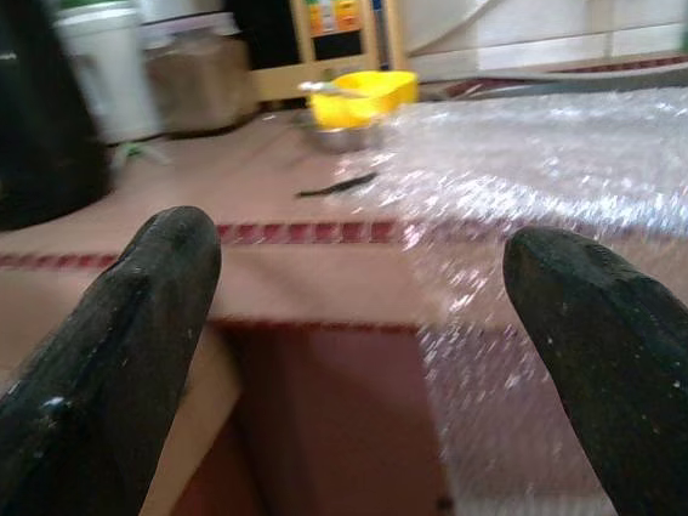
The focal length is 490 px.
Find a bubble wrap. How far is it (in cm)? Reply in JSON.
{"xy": [609, 166], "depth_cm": 28.8}
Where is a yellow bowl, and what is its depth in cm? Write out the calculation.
Location: (387, 90)
Edge pixels: (311, 106), (417, 91)
Size in the image = √((417 − 311)² + (106 − 91)²) = 107 px
Actual size ≈ 10.3 cm
Depth = focal length × actual size ÷ size in the image = 490 × 10.3 ÷ 107 = 47.2 cm
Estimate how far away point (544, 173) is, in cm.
29.7
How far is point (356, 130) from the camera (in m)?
0.446
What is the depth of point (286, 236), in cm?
33.9
